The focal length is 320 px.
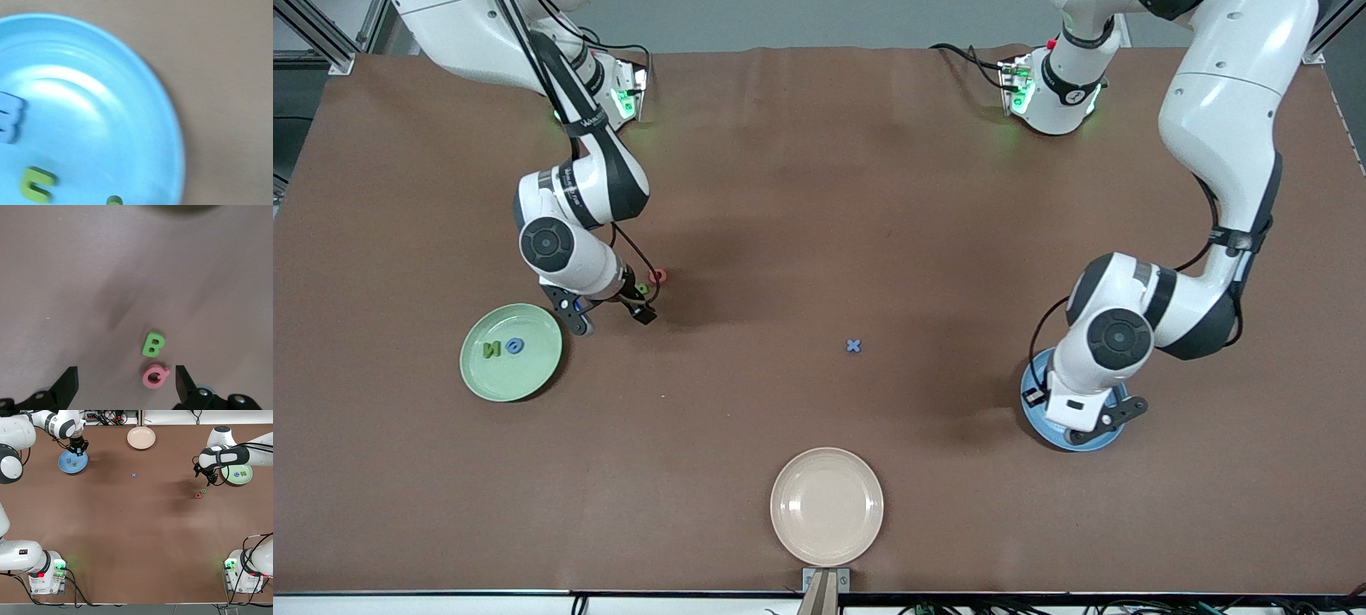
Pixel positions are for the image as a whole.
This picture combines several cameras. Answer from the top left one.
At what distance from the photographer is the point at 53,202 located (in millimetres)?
229

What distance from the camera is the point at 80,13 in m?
0.23

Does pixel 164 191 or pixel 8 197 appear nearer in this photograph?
pixel 164 191

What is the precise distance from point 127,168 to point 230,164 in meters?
0.07

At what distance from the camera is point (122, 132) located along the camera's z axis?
22.1cm

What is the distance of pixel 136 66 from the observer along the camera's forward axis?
20.3 centimetres

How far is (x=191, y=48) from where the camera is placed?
0.22m

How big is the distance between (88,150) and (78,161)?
1.1 centimetres

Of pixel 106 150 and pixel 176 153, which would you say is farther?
pixel 106 150

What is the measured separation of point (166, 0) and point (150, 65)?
0.148ft

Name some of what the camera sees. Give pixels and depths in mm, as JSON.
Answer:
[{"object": "pale blue letter", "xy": [5, 117], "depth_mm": 227}, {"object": "small green letter", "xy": [28, 182], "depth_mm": 224}]

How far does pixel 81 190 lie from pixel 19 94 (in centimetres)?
8.4

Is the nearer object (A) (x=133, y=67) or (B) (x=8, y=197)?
(A) (x=133, y=67)

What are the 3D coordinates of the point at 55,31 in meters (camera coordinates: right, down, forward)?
(-0.055, -0.048, 0.215)

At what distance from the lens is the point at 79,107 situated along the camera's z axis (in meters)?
0.23

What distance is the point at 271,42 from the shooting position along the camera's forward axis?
0.711 ft

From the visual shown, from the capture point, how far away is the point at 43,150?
229 mm

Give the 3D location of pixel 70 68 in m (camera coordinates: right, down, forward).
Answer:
(-0.047, -0.024, 0.224)
